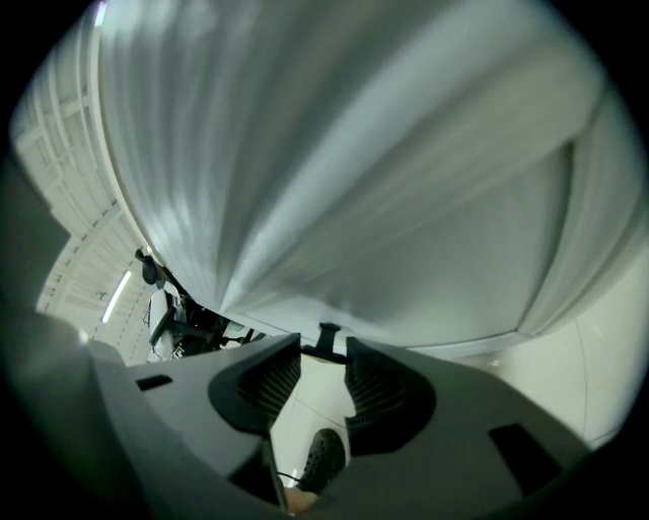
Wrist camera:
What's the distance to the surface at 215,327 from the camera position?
Estimated at 0.805 metres.

